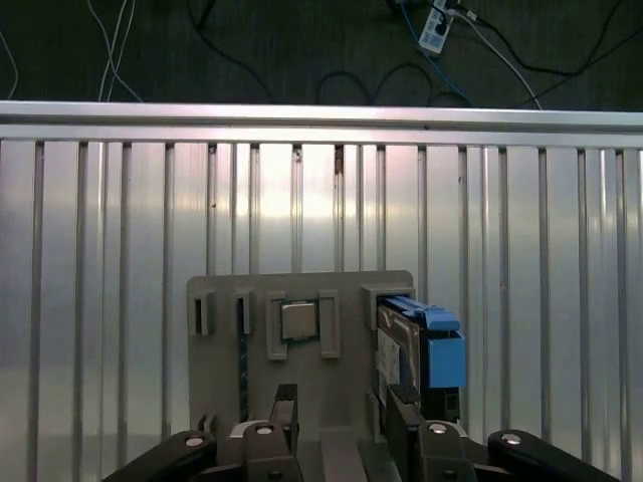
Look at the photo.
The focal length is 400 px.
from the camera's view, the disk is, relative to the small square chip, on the right.
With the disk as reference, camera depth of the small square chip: farther.
